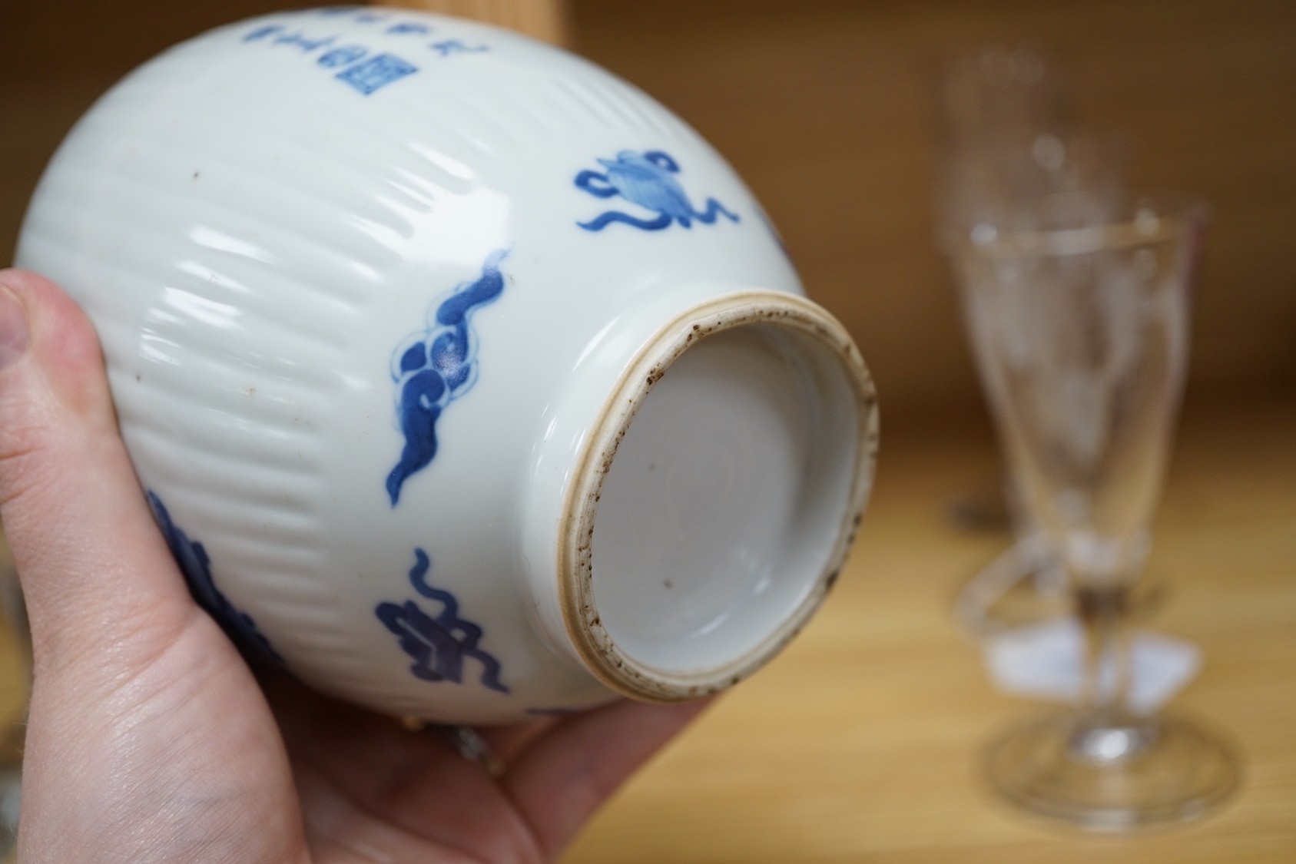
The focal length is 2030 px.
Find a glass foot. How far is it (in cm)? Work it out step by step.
Location: (1113, 771)
Opposite edges: (986, 766), (1237, 776)
Apparent size = √((1237 − 986)² + (776 − 766)²) = 251 px
Real size ≈ 6.1 cm
Distance = focal length × real size ÷ apparent size = 2030 × 6.1 ÷ 251 = 49.3 cm
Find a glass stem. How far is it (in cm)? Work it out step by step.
Location: (1105, 650)
Opposite edges: (1102, 584), (1108, 724)
Apparent size = √((1108 − 1102)² + (724 − 584)²) = 140 px
Real size ≈ 3.4 cm
Distance = focal length × real size ÷ apparent size = 2030 × 3.4 ÷ 140 = 49.3 cm
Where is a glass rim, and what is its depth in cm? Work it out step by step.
Location: (1101, 235)
Opposite edges: (960, 245), (1209, 211)
Apparent size = √((1209 − 960)² + (245 − 211)²) = 251 px
Real size ≈ 5.8 cm
Distance = focal length × real size ÷ apparent size = 2030 × 5.8 ÷ 251 = 46.9 cm
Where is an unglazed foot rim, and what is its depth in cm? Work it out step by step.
Location: (608, 446)
Opposite edges: (608, 683), (790, 294)
Apparent size = √((790 − 608)² + (683 − 294)²) = 429 px
Real size ≈ 7.8 cm
Distance = focal length × real size ÷ apparent size = 2030 × 7.8 ÷ 429 = 36.9 cm
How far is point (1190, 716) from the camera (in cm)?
50.6
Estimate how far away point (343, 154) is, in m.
0.38
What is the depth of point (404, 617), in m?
0.37
